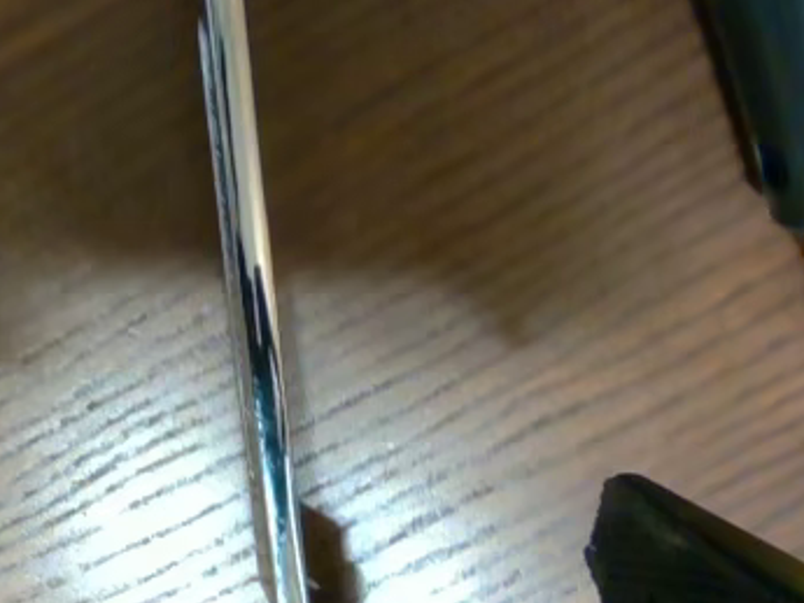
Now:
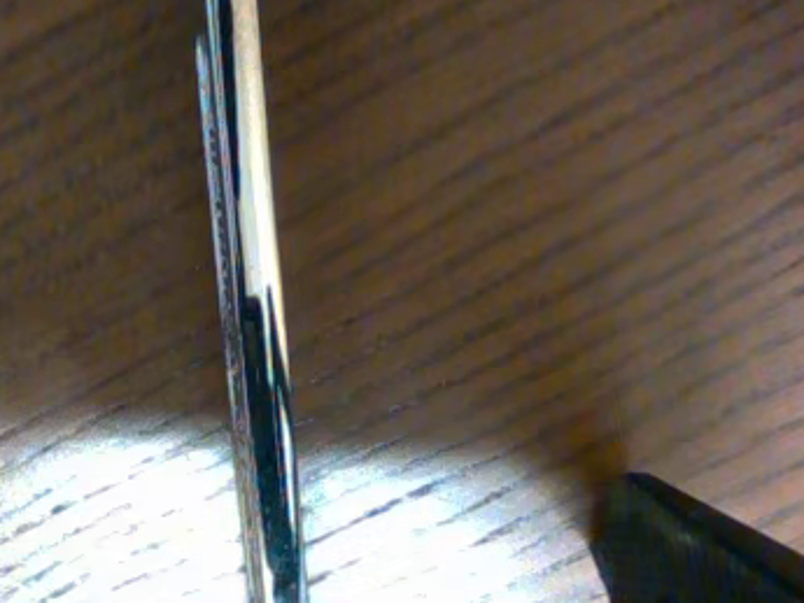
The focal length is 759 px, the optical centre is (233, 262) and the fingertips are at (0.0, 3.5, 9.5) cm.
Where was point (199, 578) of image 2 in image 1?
[209, 461]
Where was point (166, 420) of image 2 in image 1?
[179, 328]
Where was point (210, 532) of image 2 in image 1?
[216, 422]
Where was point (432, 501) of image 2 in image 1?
[393, 393]
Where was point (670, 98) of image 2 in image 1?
[566, 63]
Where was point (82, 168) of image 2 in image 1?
[116, 127]
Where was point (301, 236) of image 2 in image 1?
[290, 179]
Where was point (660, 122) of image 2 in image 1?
[561, 81]
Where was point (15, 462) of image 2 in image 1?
[58, 366]
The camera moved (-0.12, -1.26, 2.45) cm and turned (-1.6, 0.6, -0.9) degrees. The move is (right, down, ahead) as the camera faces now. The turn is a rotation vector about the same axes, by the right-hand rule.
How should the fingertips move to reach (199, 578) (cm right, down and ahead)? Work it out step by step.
Same point in image 1: (209, 461)
Lens distortion: small
Corrected for the turn = (209, 461) rotated by (1.6, -0.6, 0.9) degrees = (198, 438)
Disparity in y = 438 - 578 = -140 px
Pixels from centre = 438 - 262 = 176 px
Depth = (focal length * move down - pixels from centre * move ahead) / disparity = (759 * (-1.26) - 176 * 2.45) / (-140) = (-956.34 - 431.2) / (-140) = -1387.54 / (-140) = 9.9 cm
Right of the camera = (x - centre x) * depth / focal length = (199 - 233) * 9.9 / 759 = -0.4 cm
Down from the camera = (y - centre y) * depth / focal length = (578 - 262) * 9.9 / 759 = 4.1 cm
From the fingertips = (right, down, depth) - fingertips = (-0.4, 4.1, 9.9) - (0.0, 3.5, 9.5) = (-0.4, 0.6, 0.4) cm
If I closed now, would that point be between the fingertips? yes
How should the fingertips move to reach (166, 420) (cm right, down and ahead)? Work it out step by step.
Same point in image 1: (179, 328)
Lens distortion: small
Corrected for the turn = (179, 328) rotated by (1.6, -0.6, 0.9) degrees = (170, 306)
Disparity in y = 306 - 420 = -114 px
Pixels from centre = 306 - 262 = 44 px
Depth = (focal length * move down - pixels from centre * move ahead) / disparity = (759 * (-1.26) - 44 * 2.45) / (-114) = (-956.34 - 107.8) / (-114) = -1064.14 / (-114) = 9.3 cm
Right of the camera = (x - centre x) * depth / focal length = (166 - 233) * 9.3 / 759 = -0.8 cm
Down from the camera = (y - centre y) * depth / focal length = (420 - 262) * 9.3 / 759 = 1.9 cm
From the fingertips = (right, down, depth) - fingertips = (-0.8, 1.9, 9.3) - (0.0, 3.5, 9.5) = (-0.8, -1.6, -0.2) cm
If I closed now, would that point be between the fingertips? maybe
